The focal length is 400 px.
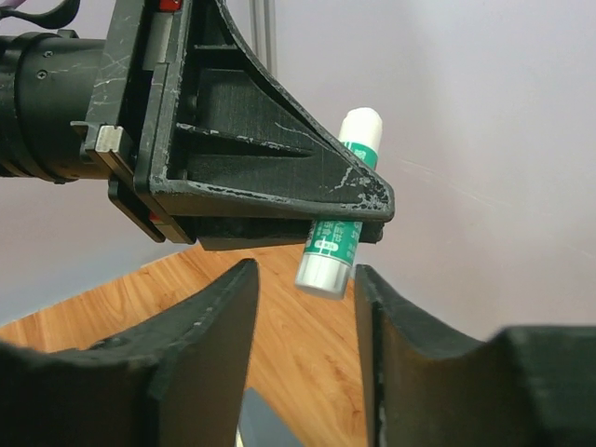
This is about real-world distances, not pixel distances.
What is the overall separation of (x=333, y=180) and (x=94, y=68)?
9.5cm

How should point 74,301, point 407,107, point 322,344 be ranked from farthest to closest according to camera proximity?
point 74,301 → point 322,344 → point 407,107

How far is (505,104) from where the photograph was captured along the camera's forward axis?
397mm

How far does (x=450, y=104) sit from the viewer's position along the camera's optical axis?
451mm

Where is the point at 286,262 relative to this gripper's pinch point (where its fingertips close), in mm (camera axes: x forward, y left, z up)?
(577, 23, -53)

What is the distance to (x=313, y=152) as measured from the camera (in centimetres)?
14.6

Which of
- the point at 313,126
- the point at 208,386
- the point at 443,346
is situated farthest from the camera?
the point at 313,126

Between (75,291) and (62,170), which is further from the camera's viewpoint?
(75,291)

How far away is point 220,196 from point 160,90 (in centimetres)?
4.2

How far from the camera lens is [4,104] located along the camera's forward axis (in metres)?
0.145

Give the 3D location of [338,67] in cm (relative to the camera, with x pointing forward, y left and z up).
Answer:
(58.2, -6.0, 22.9)

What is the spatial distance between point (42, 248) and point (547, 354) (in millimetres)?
756

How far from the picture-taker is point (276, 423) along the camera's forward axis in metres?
0.489

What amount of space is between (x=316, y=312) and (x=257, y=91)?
51.7 cm

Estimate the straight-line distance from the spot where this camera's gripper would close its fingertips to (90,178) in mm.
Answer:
98

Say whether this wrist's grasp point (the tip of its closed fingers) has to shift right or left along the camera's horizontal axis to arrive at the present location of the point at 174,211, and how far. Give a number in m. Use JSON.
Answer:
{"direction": "left", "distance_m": 0.045}

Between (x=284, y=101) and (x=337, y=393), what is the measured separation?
461mm

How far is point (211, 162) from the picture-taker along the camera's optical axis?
14.3 cm

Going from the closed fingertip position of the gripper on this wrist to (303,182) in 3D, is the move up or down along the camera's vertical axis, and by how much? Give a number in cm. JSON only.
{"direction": "up", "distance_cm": 3.2}

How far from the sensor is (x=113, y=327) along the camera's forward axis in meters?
0.616

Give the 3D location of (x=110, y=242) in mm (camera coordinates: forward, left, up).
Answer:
(718, 328, -33)

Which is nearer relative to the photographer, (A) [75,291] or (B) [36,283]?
(B) [36,283]

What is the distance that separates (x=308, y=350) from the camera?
0.574m

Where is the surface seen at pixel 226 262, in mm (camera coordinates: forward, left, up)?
(729, 127, -69)

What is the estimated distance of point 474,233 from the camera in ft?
1.587

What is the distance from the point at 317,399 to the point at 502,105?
0.413 m

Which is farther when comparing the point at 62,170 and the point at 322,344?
the point at 322,344
